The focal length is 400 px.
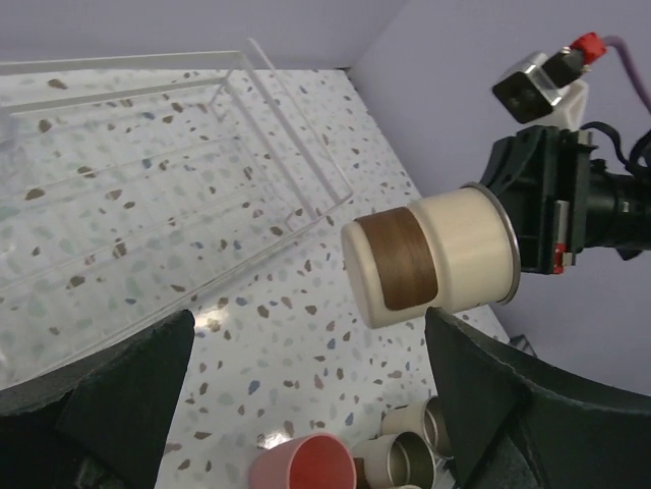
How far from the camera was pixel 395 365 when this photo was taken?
0.623 metres

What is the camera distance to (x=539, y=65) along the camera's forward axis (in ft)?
0.913

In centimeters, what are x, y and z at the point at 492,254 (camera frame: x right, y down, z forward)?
(8.6, 0.3, 21.2)

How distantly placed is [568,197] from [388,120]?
71.9 cm

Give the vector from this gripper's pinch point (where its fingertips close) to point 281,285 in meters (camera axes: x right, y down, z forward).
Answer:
(-0.063, 0.029, 0.411)

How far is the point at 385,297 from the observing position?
0.213 meters

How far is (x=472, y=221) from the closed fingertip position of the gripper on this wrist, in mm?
115

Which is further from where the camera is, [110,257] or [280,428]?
[280,428]

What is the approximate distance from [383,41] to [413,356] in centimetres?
68.1

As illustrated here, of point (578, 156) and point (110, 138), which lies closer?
point (578, 156)

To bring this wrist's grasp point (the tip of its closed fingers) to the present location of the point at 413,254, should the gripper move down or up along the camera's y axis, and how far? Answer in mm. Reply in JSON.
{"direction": "up", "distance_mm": 21}

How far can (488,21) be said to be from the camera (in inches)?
29.09

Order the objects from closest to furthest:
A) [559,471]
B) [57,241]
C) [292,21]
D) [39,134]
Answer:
1. [559,471]
2. [57,241]
3. [39,134]
4. [292,21]

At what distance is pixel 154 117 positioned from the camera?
55.2cm

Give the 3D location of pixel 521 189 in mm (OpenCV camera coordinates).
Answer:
(130, -40, 271)

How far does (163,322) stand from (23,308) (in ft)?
1.149

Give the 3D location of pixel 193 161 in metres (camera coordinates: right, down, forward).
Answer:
(-0.196, -0.122, 0.561)

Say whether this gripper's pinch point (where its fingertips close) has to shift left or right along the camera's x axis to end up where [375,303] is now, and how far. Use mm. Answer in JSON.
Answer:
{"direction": "right", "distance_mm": 32}

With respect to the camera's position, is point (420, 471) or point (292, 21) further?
point (292, 21)

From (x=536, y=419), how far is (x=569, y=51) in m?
0.290

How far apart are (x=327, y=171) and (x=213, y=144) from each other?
0.699 ft

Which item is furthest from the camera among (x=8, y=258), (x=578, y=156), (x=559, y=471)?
(x=8, y=258)

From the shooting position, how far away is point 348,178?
2.463 feet

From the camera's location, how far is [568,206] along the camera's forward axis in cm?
26.3

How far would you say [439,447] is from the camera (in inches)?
21.20

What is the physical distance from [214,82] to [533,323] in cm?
78.4

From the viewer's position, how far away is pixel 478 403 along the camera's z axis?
0.096 m
